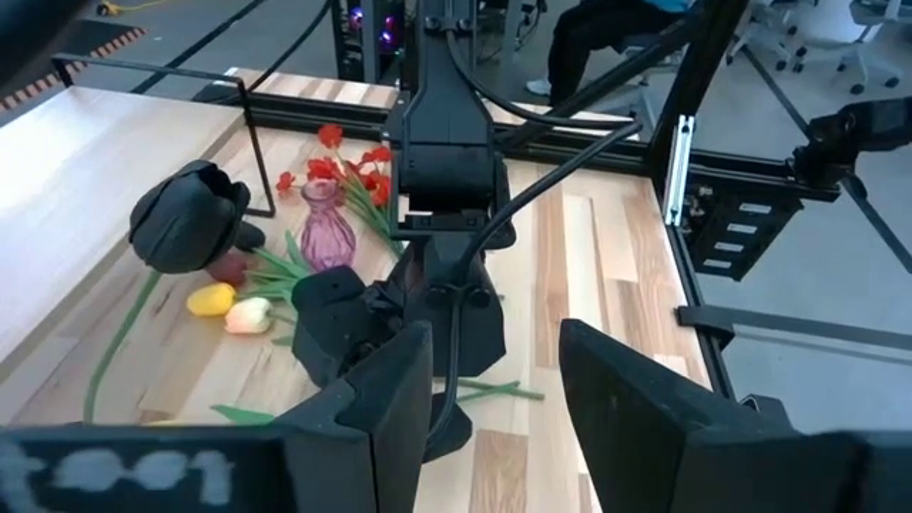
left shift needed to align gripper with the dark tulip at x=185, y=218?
Yep.
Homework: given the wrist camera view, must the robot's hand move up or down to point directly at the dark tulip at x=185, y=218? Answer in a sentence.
Per the wrist feed, pointing the jaws at the dark tulip at x=185, y=218 needs a move up.
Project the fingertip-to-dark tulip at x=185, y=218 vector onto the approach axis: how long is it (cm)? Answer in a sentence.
Along the tool axis, the dark tulip at x=185, y=218 sits beyond the tool tip by 5.6 centimeters.
